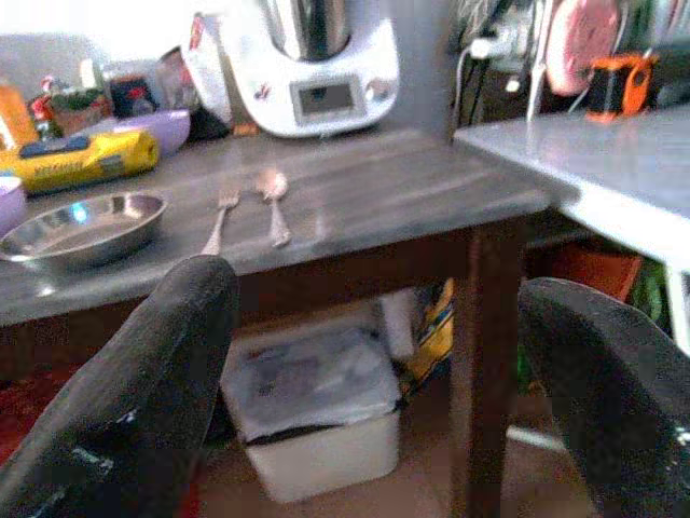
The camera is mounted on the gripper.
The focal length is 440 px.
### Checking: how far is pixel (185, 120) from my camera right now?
Approx. 79.0 centimetres

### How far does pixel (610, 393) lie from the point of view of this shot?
Approx. 6.9 centimetres

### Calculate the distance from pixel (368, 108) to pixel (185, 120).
Approx. 33.6 centimetres

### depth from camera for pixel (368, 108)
Approx. 73.0 centimetres

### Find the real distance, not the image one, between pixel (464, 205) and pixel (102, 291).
Approx. 34.0 centimetres

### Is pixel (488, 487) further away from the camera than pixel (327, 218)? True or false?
True

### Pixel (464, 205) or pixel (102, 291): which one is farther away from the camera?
Pixel (464, 205)

